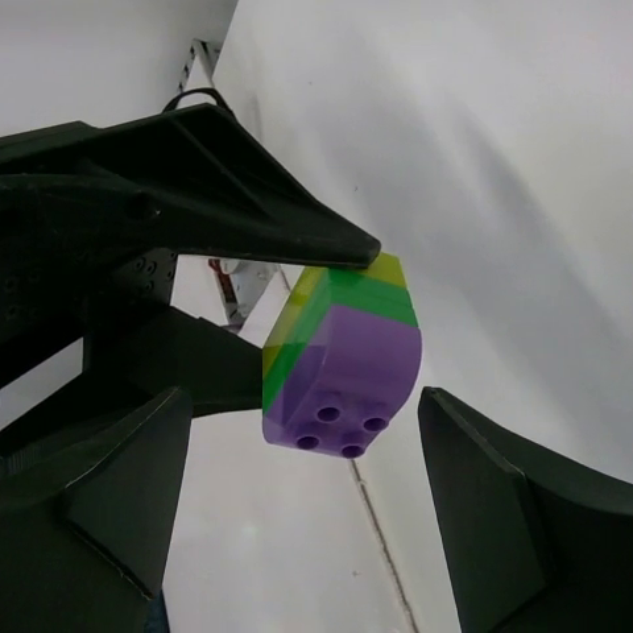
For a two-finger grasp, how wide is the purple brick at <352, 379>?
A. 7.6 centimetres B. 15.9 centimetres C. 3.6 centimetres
C
